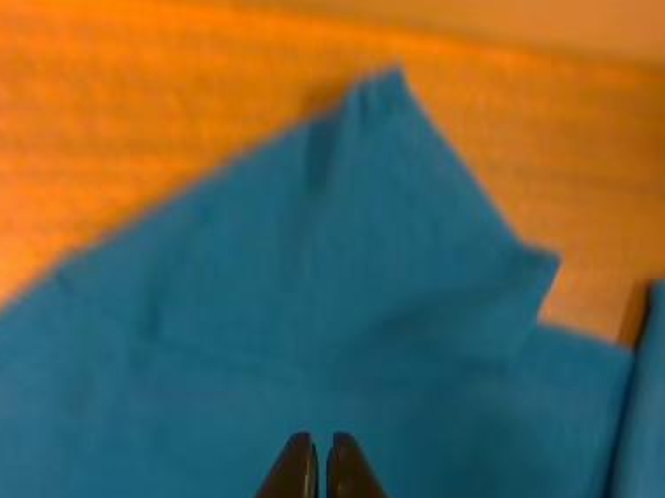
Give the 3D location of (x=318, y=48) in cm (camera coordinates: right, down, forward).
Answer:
(-0.8, -11.8, 33.7)

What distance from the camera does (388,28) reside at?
0.364 meters

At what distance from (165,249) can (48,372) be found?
0.072 m

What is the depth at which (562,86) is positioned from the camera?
1.379ft

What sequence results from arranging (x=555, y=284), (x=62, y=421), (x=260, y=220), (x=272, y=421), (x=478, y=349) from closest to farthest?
(x=62, y=421), (x=272, y=421), (x=260, y=220), (x=478, y=349), (x=555, y=284)

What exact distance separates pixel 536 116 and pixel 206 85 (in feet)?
0.754

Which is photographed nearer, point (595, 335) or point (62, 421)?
point (62, 421)

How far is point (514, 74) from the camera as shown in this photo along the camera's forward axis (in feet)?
1.319

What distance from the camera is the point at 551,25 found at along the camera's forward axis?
39.3cm

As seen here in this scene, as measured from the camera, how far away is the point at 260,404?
26.0 centimetres

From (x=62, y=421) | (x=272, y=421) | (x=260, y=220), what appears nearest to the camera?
(x=62, y=421)

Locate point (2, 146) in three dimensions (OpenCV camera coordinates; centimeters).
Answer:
(-14.5, -4.5, 24.8)

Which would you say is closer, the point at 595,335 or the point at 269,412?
the point at 269,412

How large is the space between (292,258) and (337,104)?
101 millimetres

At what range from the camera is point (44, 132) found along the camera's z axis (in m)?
0.258

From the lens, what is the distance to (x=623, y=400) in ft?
1.152

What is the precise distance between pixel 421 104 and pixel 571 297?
0.504 ft

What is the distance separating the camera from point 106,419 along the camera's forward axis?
0.760ft

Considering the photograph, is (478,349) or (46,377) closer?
(46,377)

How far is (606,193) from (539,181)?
0.061 meters

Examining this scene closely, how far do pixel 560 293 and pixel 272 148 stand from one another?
200 millimetres

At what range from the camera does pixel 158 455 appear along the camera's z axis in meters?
0.236

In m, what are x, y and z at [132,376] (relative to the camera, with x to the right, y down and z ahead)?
(-0.085, 0.054, 0.241)
